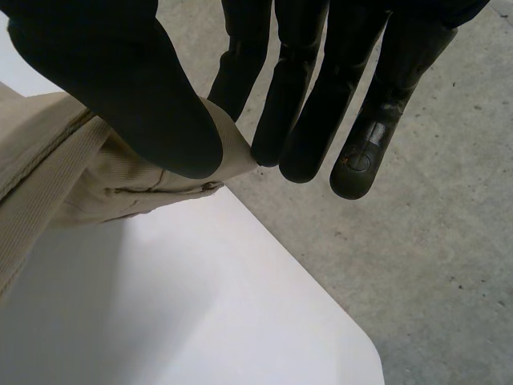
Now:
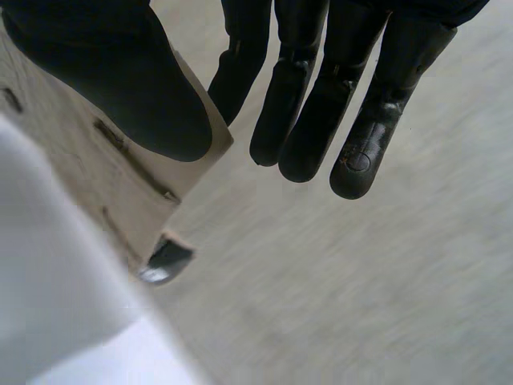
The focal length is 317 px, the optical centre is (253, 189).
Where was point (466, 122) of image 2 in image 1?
out of view
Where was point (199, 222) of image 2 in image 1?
hidden
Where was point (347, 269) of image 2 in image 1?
[452, 115]
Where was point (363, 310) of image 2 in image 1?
[470, 155]
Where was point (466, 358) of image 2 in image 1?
out of view
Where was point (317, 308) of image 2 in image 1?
[417, 159]
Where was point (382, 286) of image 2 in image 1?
[495, 128]
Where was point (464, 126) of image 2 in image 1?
out of view
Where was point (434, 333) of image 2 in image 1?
out of view
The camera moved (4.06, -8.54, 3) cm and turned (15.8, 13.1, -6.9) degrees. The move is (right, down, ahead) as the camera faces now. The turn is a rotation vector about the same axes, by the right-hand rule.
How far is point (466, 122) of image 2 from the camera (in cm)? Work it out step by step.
In image 1: out of view, so can't triangulate
Depth ≈ 62.5 cm
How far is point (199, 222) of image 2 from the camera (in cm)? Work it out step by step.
In image 1: hidden, so can't triangulate
Depth ≈ 63.3 cm
